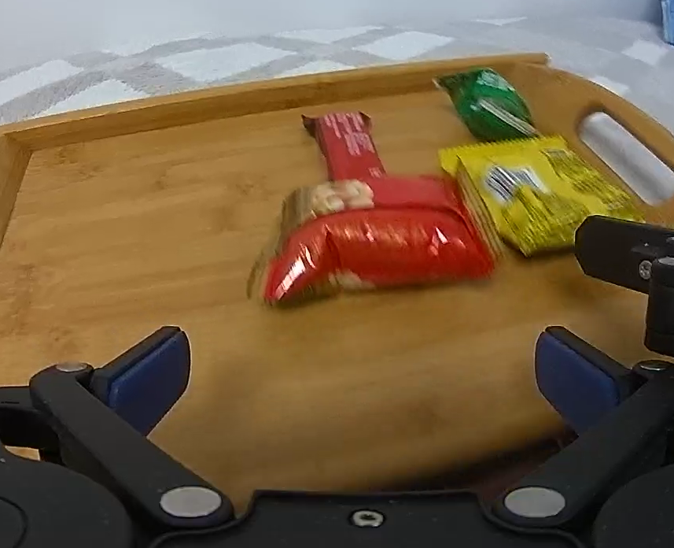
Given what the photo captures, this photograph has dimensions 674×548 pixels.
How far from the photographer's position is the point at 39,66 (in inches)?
19.07

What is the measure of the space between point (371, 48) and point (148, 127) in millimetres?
220

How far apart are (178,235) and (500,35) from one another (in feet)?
1.248

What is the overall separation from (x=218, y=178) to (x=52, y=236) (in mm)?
89

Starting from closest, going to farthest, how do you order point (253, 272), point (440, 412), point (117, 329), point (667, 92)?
point (440, 412) → point (117, 329) → point (253, 272) → point (667, 92)

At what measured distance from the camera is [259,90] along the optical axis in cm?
32.9

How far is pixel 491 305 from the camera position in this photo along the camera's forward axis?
224 mm

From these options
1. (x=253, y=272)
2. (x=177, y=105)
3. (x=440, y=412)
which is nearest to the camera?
(x=440, y=412)

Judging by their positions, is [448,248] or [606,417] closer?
[606,417]

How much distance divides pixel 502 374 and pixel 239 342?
9.6 centimetres

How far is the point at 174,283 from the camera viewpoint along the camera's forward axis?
237mm

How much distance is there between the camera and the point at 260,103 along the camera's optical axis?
0.333m

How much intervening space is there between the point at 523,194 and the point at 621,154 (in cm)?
9.2

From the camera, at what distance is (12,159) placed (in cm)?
29.9

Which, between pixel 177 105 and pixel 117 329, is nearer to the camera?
pixel 117 329

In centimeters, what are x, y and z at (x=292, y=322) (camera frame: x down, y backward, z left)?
(1.8, -22.2, 1.7)

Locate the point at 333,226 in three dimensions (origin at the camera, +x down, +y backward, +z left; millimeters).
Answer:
(-17, -207, 1)

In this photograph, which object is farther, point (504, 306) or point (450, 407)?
point (504, 306)

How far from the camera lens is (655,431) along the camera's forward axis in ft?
0.243

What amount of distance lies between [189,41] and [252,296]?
37.5cm

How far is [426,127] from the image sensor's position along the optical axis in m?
0.320

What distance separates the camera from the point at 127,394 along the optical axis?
107 millimetres

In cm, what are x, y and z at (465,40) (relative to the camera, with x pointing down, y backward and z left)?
(-20.2, -47.6, -11.2)
